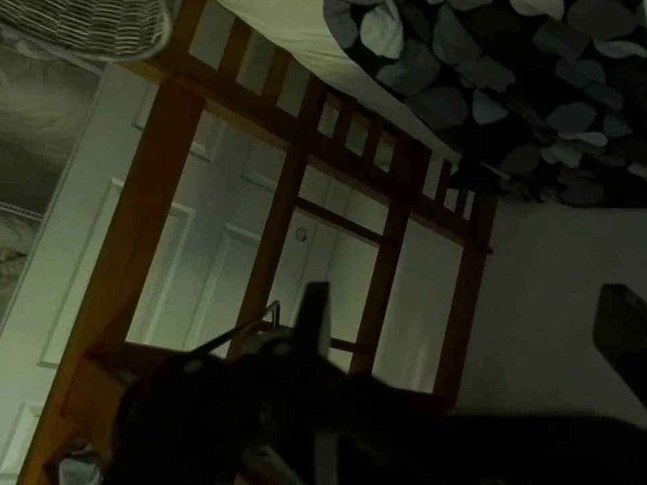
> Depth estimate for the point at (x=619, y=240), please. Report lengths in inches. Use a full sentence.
The point at (x=619, y=240) lies at roughly 49 inches from the camera.
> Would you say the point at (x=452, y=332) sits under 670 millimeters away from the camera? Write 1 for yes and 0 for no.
0
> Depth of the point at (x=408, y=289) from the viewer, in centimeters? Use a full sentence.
The point at (x=408, y=289) is at a depth of 146 centimeters.
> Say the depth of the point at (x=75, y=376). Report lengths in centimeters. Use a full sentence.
The camera sees the point at (x=75, y=376) at a depth of 82 centimeters.
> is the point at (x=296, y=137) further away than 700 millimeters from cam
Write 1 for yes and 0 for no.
1
